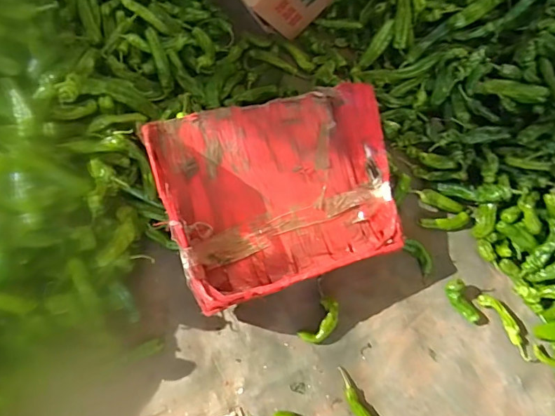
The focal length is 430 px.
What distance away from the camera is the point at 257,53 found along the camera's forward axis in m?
1.298

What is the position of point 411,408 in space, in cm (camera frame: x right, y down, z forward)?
(32.8, 49.0, 105.9)

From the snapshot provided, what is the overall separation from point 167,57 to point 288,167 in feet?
1.500

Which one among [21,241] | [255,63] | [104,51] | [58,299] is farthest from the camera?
[255,63]

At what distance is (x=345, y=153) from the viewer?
1.154 metres

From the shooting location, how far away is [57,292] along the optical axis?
1019 millimetres

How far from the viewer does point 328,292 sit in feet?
3.676

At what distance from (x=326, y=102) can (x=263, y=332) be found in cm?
62.4

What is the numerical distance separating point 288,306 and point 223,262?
0.211 m

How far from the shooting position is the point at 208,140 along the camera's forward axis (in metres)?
1.083

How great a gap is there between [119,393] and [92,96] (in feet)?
2.354

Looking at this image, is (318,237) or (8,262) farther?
(318,237)

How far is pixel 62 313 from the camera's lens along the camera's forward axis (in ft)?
3.367

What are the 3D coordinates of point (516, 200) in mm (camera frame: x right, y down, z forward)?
(613, -21, 1090)

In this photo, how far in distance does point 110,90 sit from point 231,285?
57.3 centimetres

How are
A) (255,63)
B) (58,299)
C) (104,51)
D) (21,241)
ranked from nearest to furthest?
(21,241) → (58,299) → (104,51) → (255,63)

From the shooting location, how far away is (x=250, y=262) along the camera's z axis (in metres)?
1.097

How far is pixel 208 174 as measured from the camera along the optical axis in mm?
1076

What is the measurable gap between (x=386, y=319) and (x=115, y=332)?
0.679 metres

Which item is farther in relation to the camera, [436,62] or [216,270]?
[436,62]

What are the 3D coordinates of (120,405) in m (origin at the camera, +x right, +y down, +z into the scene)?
(-0.372, 0.466, 1.033)

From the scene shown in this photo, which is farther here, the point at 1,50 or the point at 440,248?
the point at 440,248

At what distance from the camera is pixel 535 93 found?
1.053 metres
